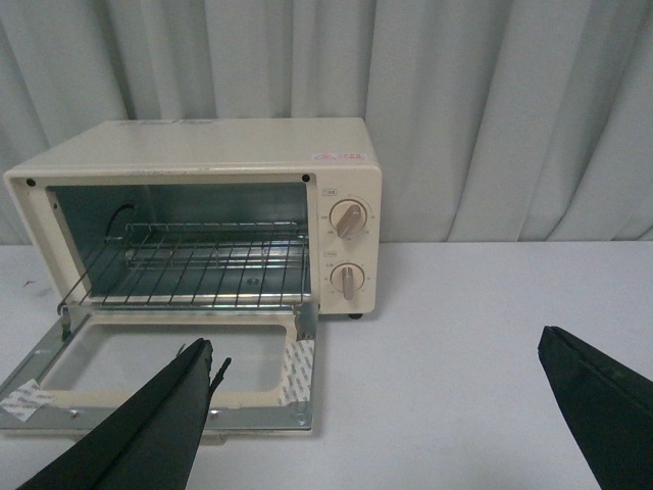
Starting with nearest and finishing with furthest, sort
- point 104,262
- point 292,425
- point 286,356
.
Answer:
1. point 292,425
2. point 286,356
3. point 104,262

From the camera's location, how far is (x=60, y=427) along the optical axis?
1.003 ft

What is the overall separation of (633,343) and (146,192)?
24.44 inches

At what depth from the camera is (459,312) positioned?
1.603 ft

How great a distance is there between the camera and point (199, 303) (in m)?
0.428

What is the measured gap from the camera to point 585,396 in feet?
0.279

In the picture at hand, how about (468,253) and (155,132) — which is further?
(468,253)

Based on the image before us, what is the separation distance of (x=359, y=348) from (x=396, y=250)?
0.210 metres

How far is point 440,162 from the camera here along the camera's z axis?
1.797ft

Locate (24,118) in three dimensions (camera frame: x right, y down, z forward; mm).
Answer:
(-384, -167, 511)

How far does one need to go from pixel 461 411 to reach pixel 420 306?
0.494 ft

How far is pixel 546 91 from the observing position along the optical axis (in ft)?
1.562

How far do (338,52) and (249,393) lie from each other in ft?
1.274

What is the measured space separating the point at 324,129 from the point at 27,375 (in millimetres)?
385

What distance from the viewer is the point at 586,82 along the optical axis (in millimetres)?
487

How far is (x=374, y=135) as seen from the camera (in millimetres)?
522

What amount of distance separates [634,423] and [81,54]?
591 mm

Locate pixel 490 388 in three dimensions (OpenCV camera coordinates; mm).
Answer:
(159, 134, 392)

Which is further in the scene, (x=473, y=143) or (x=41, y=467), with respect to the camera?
(x=473, y=143)

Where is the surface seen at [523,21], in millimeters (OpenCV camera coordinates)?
(215, -249, 439)

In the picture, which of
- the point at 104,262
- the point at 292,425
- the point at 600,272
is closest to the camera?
the point at 292,425

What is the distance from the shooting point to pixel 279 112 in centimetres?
51.9

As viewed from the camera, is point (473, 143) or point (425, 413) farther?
point (473, 143)
